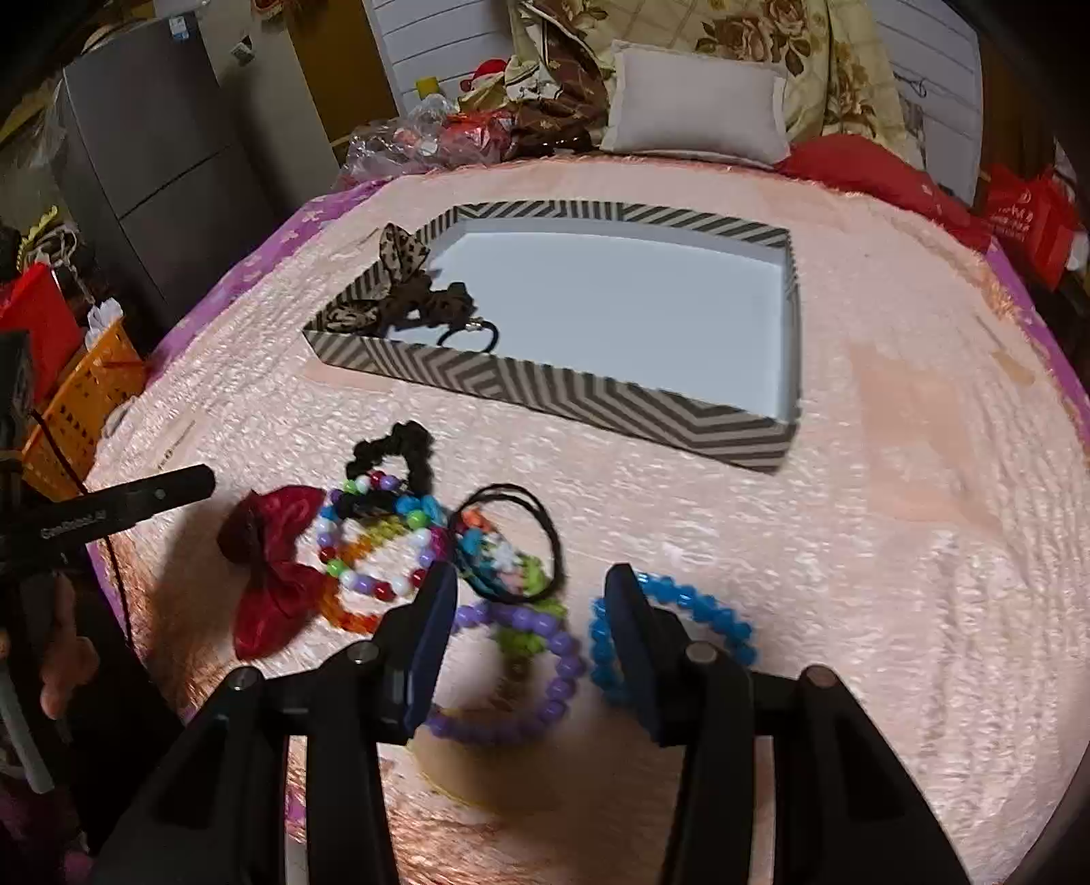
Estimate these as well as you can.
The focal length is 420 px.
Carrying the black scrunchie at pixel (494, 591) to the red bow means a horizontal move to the left in the frame.
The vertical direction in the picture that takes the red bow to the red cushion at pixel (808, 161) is up.
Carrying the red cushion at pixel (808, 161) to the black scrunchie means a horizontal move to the left in the frame.
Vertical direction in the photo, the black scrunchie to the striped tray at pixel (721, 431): up.
